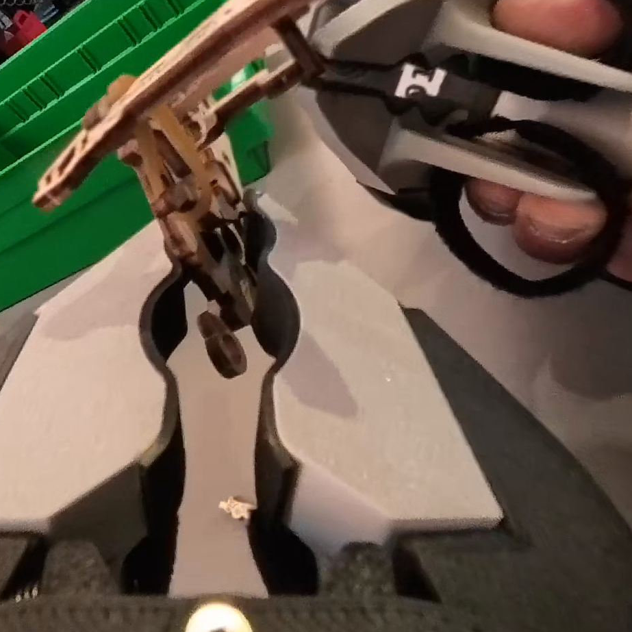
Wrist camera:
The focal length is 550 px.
| viewer distance to the point at (478, 465) | 7.6 centimetres |
| range to the point at (133, 537) | 7.5 centimetres |
| depth reading for the point at (55, 246) | 35.9 centimetres |
| the point at (133, 537) to the point at (244, 178) dist | 29.6 centimetres |
